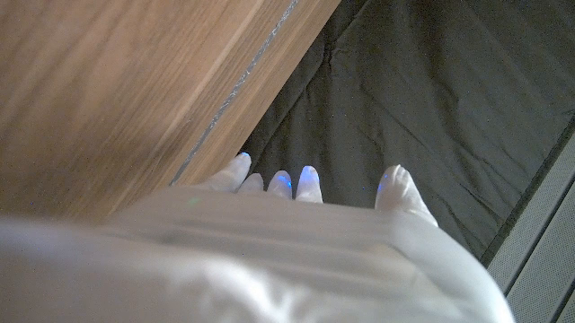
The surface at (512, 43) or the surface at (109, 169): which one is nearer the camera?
the surface at (109, 169)
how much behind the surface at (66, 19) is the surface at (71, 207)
0.067 m
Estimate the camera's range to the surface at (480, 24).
0.626 m
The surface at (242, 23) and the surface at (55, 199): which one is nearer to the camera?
the surface at (55, 199)
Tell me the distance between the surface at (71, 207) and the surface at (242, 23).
0.215 m
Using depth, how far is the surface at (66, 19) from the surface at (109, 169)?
0.113 m
